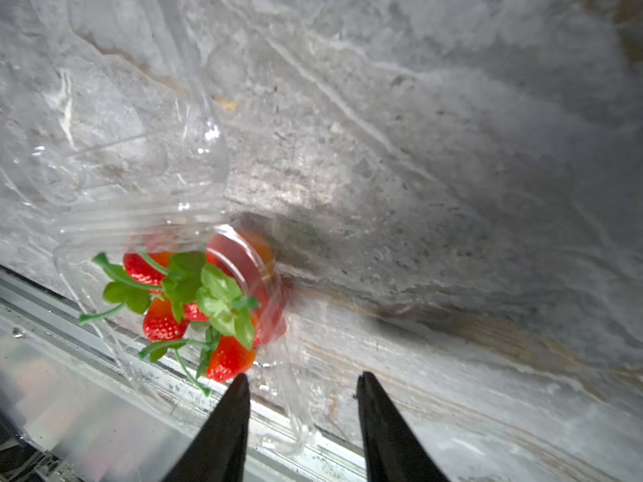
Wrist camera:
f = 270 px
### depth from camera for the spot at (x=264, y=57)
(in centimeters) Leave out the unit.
7.8

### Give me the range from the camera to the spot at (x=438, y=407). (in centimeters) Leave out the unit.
12.1

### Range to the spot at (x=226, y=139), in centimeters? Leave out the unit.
9.3

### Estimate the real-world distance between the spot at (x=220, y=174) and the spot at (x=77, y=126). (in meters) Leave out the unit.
0.072

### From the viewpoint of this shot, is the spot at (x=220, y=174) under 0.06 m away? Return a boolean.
False

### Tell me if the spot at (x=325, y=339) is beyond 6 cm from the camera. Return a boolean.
True

